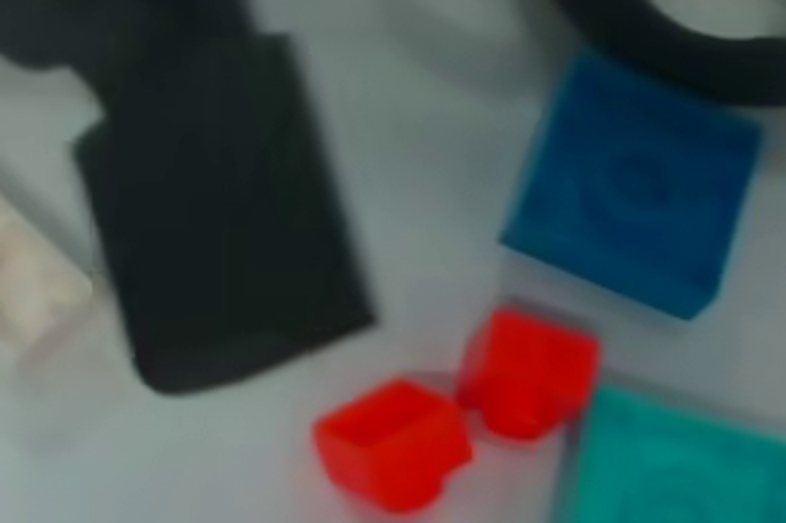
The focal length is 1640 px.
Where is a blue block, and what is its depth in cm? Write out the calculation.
Location: (640, 169)
Edges: (538, 145), (736, 227)
Size in pixels = √((736 − 538)² + (227 − 145)²) = 214 px
Real size ≈ 3.2 cm
Distance = focal length × real size / size in pixels = 1640 × 3.2 / 214 = 24.5 cm
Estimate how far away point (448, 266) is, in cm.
24.6
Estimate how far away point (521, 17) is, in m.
0.263
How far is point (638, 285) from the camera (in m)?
0.241
